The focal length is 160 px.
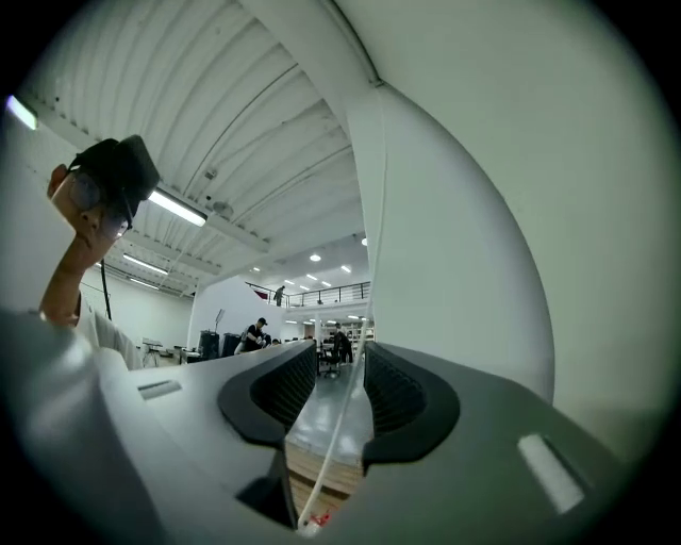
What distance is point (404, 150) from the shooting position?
0.26m

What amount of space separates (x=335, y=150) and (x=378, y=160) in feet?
3.52

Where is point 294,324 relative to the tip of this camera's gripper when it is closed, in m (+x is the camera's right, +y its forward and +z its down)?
(-1.348, 4.388, 1.660)

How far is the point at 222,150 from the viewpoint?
95.7cm

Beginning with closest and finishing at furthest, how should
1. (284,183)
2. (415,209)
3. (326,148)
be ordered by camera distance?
(415,209), (326,148), (284,183)

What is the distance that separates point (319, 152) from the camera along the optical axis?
110.7cm

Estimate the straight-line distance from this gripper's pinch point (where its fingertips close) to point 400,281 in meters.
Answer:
0.13

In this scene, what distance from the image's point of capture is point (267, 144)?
99.1cm

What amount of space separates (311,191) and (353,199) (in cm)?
43.8

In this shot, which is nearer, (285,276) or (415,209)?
(415,209)

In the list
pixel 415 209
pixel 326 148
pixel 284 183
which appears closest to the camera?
pixel 415 209

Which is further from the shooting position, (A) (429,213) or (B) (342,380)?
(B) (342,380)

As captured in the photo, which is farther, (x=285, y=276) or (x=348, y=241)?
(x=285, y=276)

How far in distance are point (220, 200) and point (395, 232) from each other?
1.98 meters

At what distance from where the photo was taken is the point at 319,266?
4.05 meters

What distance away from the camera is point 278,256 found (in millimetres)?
2180

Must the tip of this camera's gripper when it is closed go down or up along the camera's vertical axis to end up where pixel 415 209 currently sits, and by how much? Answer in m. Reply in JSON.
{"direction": "up", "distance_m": 0.136}

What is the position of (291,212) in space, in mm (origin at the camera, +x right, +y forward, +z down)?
(-553, 1719, -609)

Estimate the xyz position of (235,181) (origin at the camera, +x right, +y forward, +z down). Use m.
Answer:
(-0.993, 1.264, -0.808)

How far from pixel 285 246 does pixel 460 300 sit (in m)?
2.11

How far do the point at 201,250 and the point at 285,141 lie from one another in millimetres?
2584

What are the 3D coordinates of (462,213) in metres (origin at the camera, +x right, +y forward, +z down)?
(0.159, 0.174, -0.069)

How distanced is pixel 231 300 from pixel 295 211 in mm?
3802

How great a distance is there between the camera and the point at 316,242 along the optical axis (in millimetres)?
1860

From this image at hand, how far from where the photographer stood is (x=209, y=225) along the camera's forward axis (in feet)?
5.11

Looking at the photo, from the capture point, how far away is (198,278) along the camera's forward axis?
3414 millimetres

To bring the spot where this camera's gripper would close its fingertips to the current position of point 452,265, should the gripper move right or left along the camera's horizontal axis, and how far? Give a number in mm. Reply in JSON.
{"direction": "right", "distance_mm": 140}
